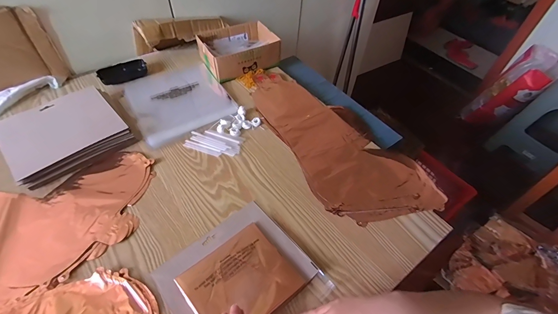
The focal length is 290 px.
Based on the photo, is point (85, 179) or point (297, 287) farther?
point (85, 179)

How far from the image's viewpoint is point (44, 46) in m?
0.643

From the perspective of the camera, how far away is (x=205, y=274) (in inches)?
16.47

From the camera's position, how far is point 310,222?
0.494m

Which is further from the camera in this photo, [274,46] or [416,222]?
[274,46]

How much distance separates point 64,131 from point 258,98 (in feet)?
1.300

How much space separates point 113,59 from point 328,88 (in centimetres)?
58.0

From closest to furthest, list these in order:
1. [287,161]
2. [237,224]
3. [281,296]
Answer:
[281,296], [237,224], [287,161]

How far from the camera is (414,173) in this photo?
1.901 feet

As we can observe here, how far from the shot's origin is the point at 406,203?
526mm

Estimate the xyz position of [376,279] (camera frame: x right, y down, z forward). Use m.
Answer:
(0.151, 0.188, 0.439)

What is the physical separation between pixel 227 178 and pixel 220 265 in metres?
0.168

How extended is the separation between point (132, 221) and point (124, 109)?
0.955 feet

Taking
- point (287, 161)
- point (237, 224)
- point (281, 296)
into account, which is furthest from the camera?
point (287, 161)

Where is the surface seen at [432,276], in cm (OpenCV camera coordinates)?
(42.6, 33.1, 79.1)

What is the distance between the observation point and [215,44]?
76.0 cm

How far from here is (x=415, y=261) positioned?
0.458 meters

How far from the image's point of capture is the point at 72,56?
69.3 cm

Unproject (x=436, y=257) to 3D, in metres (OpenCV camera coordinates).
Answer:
(0.463, 0.295, 0.837)

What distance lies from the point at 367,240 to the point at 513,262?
63.2 centimetres

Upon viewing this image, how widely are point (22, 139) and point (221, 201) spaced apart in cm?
38.6

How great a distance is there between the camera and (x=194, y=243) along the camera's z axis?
1.510ft

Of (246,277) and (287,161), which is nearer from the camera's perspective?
(246,277)
